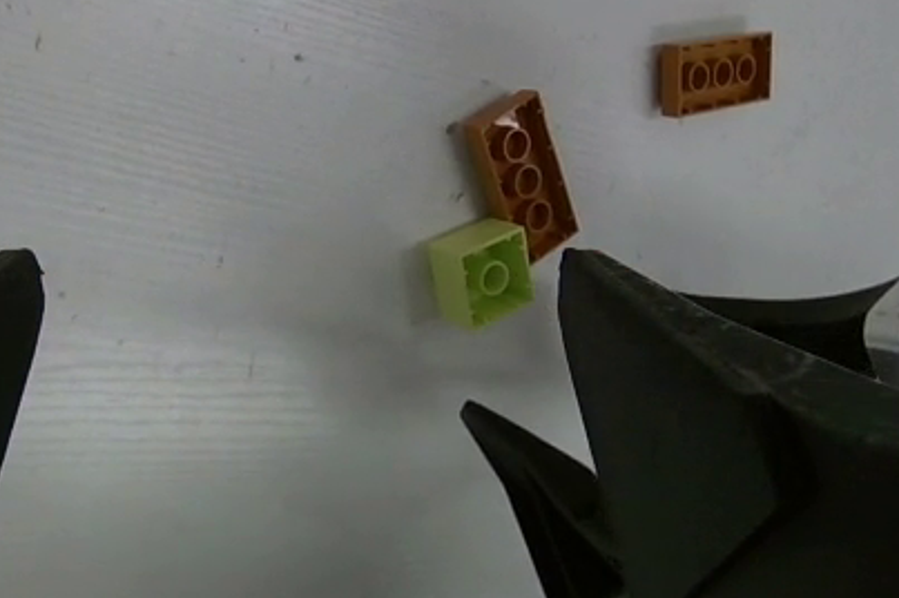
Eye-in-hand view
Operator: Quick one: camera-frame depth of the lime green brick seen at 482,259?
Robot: 32.3 cm, roughly.
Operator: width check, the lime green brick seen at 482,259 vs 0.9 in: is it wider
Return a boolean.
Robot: True
